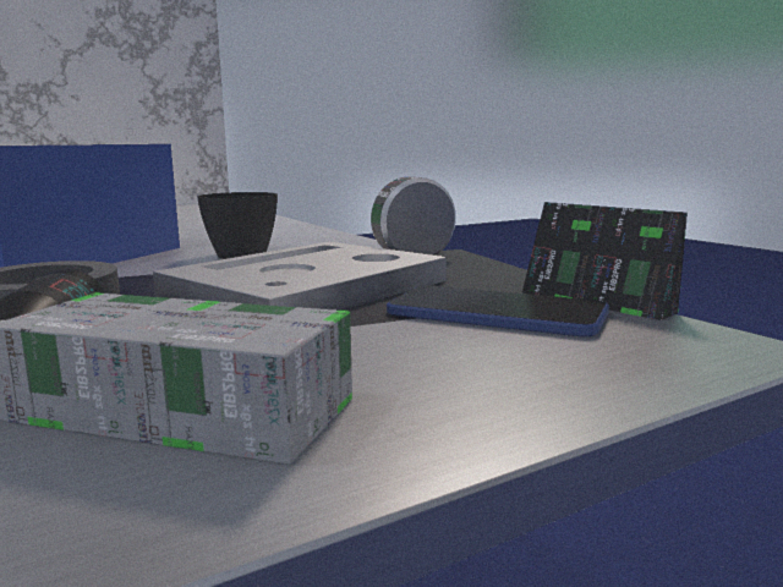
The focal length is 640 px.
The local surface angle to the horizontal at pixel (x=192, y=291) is 90°.
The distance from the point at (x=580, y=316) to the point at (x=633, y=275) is 0.067m.
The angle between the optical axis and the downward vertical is 77°.
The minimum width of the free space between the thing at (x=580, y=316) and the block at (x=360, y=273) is 0.015m.
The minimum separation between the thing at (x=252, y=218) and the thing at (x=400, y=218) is 0.110m.
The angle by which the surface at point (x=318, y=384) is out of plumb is 0°.
